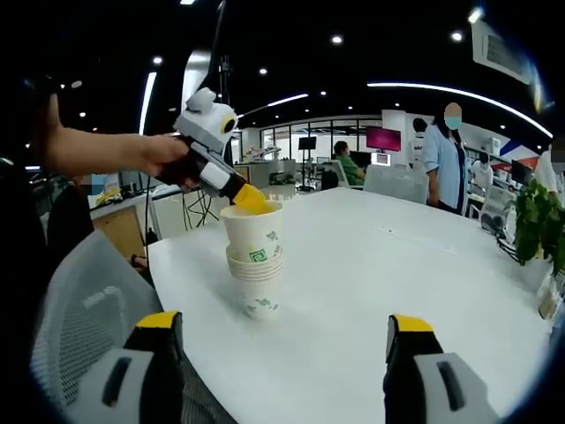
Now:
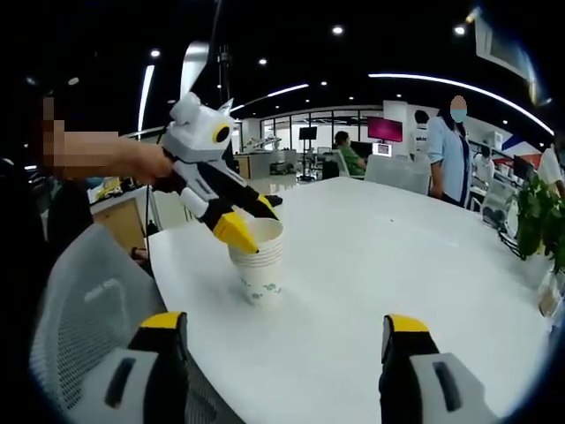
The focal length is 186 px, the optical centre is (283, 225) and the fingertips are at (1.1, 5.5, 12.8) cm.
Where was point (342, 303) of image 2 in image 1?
[341, 312]
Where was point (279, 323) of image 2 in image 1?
[277, 334]
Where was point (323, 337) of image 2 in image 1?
[321, 347]
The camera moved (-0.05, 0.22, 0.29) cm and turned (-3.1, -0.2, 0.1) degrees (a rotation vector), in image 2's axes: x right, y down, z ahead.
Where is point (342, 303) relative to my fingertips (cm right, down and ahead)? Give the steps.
Same point in image 1: (341, 312)
Lens distortion: too large to triangulate
Depth by eye ≈ 25.2 cm
Right of the camera ≈ 8.9 cm
Down from the camera ≈ 11.7 cm
Offset = (right, down, depth) − fingertips = (8.9, 11.7, 25.2) − (1.1, 5.5, 12.8) = (7.8, 6.2, 12.4) cm
Would closing now pinch that exact spot? no
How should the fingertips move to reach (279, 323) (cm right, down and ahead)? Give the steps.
Same point in image 1: (277, 334)
Lens distortion: too large to triangulate
Depth by eye ≈ 22.5 cm
Right of the camera ≈ -0.6 cm
Down from the camera ≈ 13.2 cm
Offset = (right, down, depth) − fingertips = (-0.6, 13.2, 22.5) − (1.1, 5.5, 12.8) = (-1.7, 7.7, 9.7) cm
Would closing now pinch that exact spot? no
